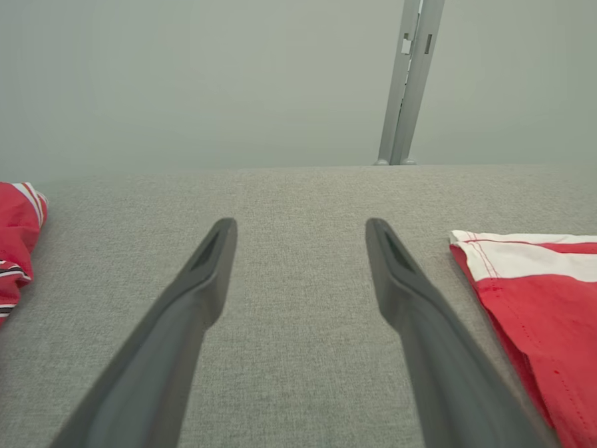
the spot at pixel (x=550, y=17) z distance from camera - 60.3 cm.
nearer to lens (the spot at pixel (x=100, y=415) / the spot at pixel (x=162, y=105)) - The spot at pixel (x=100, y=415).
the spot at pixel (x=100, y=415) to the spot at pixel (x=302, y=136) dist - 68.1 cm.
